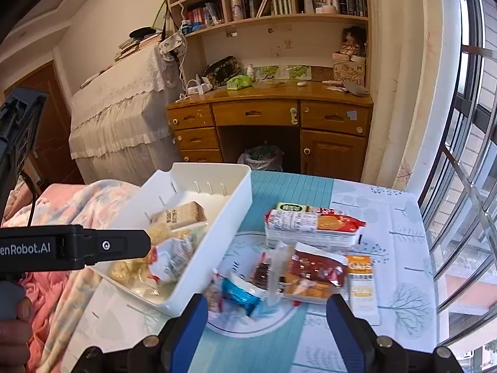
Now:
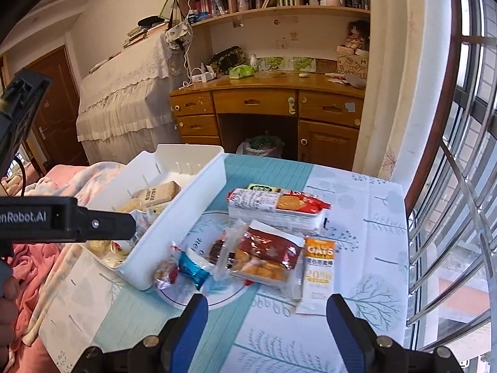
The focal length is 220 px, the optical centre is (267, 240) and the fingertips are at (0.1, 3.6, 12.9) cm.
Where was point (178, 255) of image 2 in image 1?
[220, 282]
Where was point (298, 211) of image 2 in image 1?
[337, 231]
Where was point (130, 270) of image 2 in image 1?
[176, 304]
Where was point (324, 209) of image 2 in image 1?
[360, 226]
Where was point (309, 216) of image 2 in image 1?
[349, 235]
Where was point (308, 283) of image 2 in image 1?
[355, 298]
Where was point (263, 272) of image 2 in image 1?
[315, 293]
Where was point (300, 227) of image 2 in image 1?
[339, 245]
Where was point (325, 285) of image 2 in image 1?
[369, 298]
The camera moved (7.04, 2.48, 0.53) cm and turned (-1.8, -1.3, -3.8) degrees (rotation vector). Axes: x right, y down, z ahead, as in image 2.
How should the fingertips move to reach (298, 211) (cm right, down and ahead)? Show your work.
Match in image 1: (337, 231)
Lens distortion: too large to triangulate
Depth ≈ 30.9 cm
Right of the camera = (x - centre x) · depth / focal length = (298 - 267) · 30.9 / 220 = 4.4 cm
Down from the camera = (y - centre y) · depth / focal length = (211 - 240) · 30.9 / 220 = -4.1 cm
From the fingertips = (right, down, depth) - fingertips = (4.4, -4.1, 30.9) - (0.1, 3.6, 12.9) = (4.3, -7.7, 18.0) cm
Between the fingers? no
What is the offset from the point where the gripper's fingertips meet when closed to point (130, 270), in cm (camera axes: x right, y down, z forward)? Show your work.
Match in image 1: (176, 304)
Lens distortion: too large to triangulate
Depth ≈ 25.1 cm
Right of the camera ≈ -18.2 cm
Down from the camera ≈ 4.0 cm
From the fingertips = (right, down, depth) - fingertips = (-18.2, 4.0, 25.1) - (0.1, 3.6, 12.9) = (-18.3, 0.4, 12.2) cm
Between the fingers? no
